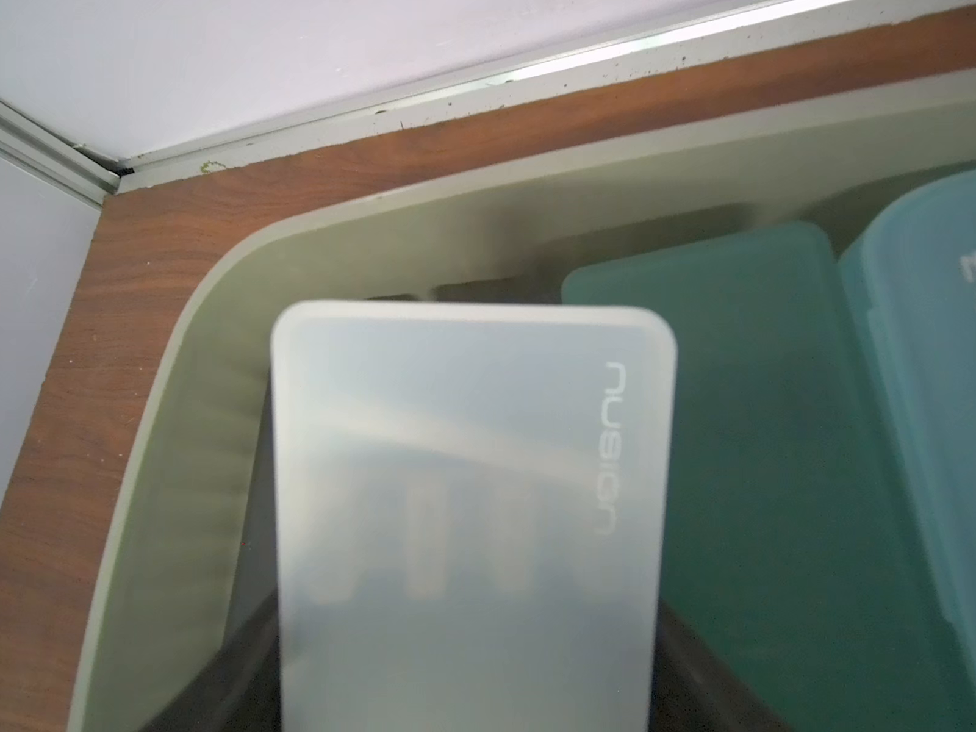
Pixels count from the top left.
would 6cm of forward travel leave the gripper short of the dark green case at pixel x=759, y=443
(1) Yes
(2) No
2
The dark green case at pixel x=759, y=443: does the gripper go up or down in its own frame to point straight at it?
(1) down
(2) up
2
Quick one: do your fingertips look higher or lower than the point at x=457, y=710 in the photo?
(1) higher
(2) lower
1
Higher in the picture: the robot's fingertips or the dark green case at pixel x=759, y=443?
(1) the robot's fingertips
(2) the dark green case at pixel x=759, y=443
2
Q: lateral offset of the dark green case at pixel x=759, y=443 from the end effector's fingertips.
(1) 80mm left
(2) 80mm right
2
